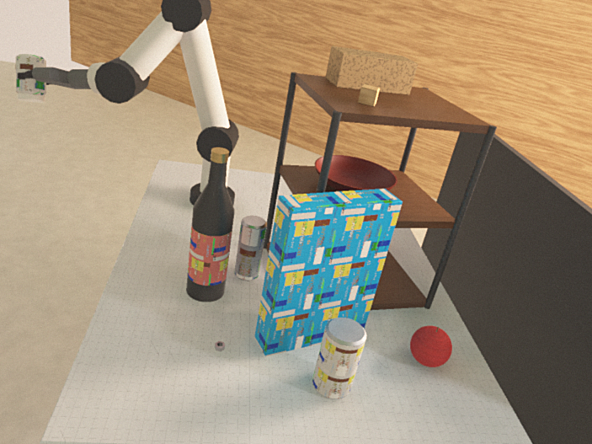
Checking: how far is the can at pixel column 338, row 357 from my camera right now (inches)?
30.4 in
how far between pixel column 392, row 306 and pixel column 370, row 99
Give it in inches.
17.4 in
Next: the box at pixel column 370, row 70 or the jar at pixel column 29, row 85, which is closer to the camera?
the box
Guess how far the bottle at pixel column 210, row 234 is from the lens. Give it in inches.
35.8 in
Is pixel column 243, row 441 more distant from the camera than 10 in?
yep
Tell me how far into the scene pixel column 392, row 306 sits, measured from the camera. Give it in inches.
41.7 in
which is nearer, pixel column 320, row 393 or pixel column 395, row 252
pixel column 320, row 393
